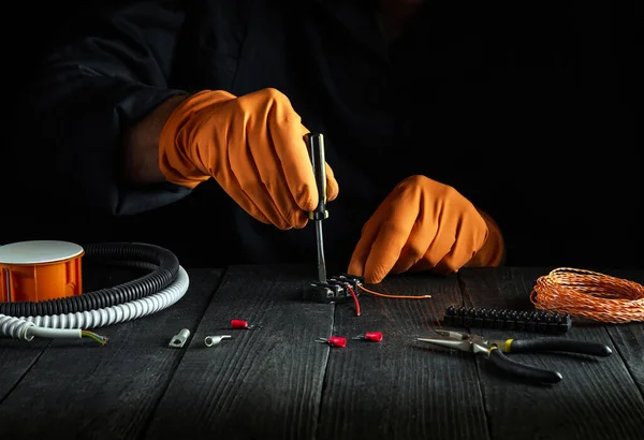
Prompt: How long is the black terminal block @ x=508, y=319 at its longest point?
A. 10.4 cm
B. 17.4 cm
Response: A

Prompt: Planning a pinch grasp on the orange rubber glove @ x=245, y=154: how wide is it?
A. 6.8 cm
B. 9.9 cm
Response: B

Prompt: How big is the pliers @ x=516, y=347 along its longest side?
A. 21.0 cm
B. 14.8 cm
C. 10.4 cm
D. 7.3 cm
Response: B

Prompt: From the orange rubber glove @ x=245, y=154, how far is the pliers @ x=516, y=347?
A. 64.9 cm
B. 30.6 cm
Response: B

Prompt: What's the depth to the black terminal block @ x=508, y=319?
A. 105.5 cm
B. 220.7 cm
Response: A

